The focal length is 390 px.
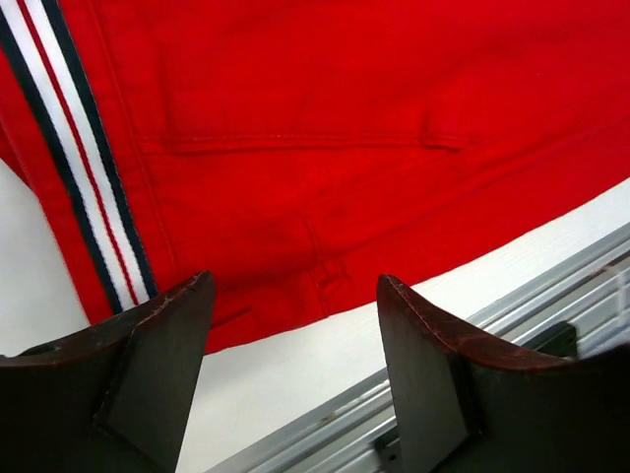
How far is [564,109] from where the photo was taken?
24.1cm

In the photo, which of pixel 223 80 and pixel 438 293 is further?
pixel 438 293

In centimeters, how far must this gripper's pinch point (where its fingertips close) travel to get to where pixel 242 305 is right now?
6.2

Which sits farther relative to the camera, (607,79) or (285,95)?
(607,79)

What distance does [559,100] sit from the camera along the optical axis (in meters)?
0.24

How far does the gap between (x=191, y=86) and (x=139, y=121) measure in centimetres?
2.5

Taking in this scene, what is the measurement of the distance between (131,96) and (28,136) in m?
0.04

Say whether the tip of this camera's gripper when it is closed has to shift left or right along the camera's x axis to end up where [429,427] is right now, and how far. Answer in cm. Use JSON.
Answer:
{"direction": "right", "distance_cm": 3.2}

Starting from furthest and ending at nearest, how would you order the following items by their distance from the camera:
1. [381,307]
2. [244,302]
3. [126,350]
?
1. [244,302]
2. [381,307]
3. [126,350]

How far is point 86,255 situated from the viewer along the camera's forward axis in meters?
0.15

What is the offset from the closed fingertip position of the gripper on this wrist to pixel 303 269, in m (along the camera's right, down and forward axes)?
(0.001, -0.002, 0.056)

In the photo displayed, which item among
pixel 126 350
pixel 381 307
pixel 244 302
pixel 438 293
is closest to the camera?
pixel 126 350

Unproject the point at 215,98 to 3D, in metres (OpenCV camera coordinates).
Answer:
(-0.040, -0.059, 0.158)

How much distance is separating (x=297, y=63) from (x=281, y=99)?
0.02 m

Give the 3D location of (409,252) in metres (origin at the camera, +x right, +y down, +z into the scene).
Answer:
(0.061, 0.007, 0.237)

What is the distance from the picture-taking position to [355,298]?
0.23 meters

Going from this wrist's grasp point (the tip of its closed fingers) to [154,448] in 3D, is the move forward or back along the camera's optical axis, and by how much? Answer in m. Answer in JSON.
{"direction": "back", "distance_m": 0.056}

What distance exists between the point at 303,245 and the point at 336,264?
0.03 meters

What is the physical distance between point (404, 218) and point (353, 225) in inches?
1.37

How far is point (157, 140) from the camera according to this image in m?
0.15

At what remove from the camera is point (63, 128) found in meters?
0.14

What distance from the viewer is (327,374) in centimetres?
25.1

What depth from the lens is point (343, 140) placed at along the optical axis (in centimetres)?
18.8

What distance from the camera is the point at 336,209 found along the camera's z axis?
199 mm

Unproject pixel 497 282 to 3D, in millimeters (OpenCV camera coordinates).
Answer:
(139, 30, 285)

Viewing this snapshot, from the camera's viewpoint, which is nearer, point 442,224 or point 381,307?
point 381,307

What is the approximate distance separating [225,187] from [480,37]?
0.15 meters
